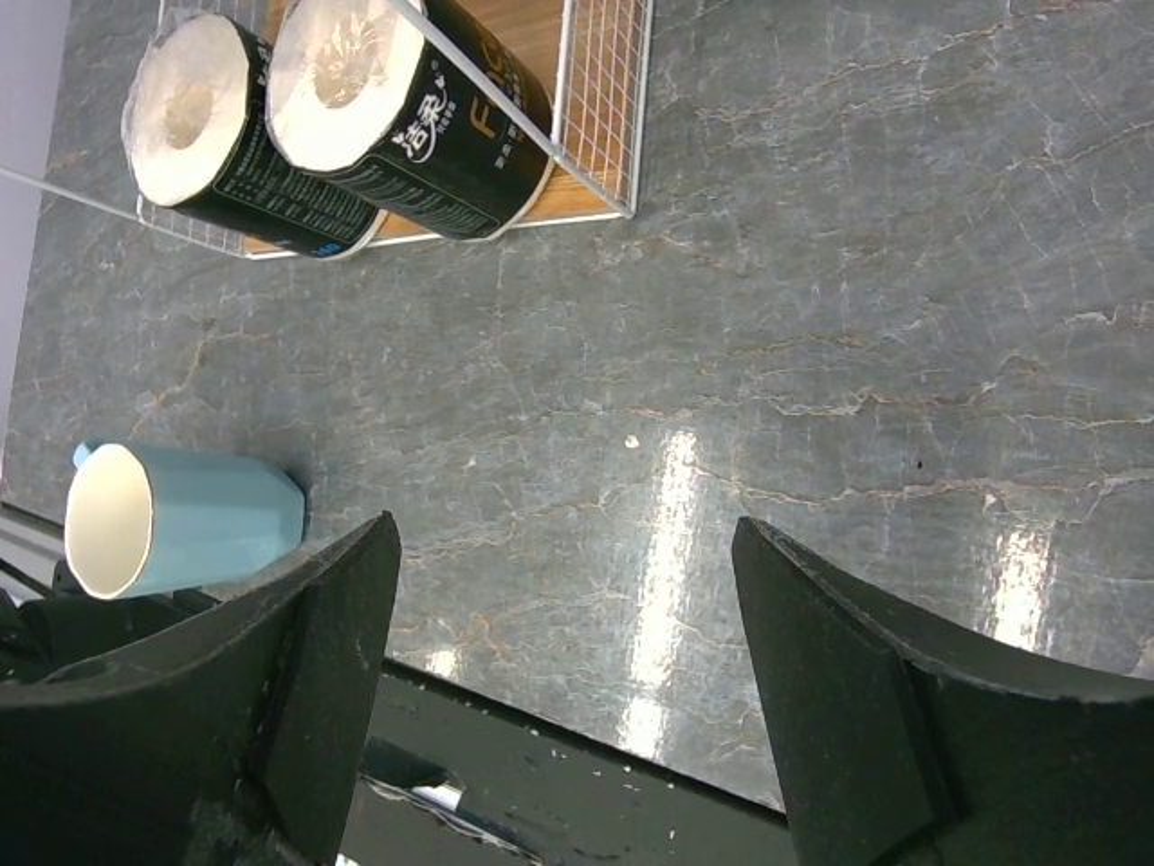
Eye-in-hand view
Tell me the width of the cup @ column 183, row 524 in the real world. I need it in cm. 7.6
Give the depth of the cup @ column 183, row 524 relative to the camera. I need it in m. 0.369
